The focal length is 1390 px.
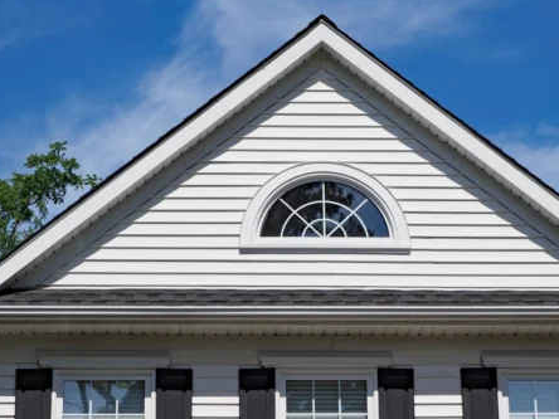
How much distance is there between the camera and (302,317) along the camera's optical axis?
1488 centimetres

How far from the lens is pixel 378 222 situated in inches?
631

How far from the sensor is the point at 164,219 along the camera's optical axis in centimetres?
1583

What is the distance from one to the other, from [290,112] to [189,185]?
4.92ft

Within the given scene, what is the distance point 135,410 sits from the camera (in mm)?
15014

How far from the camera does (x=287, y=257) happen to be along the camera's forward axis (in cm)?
1578

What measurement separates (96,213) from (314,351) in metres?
2.87

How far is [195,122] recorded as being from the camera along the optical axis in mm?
15951

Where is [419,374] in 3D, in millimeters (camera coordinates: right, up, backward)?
(1535, -1804, -15106)

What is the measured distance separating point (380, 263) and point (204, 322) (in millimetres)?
2209

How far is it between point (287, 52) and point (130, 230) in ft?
9.10

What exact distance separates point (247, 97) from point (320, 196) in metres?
1.42

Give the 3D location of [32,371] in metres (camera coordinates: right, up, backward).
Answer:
(-2.66, -1.75, -15.06)

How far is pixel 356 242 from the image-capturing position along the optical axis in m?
15.8

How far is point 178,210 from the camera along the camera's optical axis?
15.9 m

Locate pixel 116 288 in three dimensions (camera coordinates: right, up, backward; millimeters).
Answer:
(-1814, -885, -15560)

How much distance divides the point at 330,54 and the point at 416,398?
166 inches

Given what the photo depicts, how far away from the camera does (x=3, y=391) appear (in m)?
15.0
